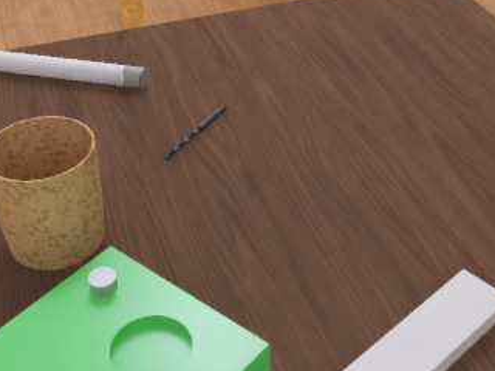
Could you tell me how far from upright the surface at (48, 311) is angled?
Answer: Around 90 deg
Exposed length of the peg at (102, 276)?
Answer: Around 0.8 cm
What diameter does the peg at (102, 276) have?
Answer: Around 1.4 cm
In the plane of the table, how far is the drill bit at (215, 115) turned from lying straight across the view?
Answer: Around 58 deg
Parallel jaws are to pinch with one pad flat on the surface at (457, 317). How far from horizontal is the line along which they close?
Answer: Around 90 deg
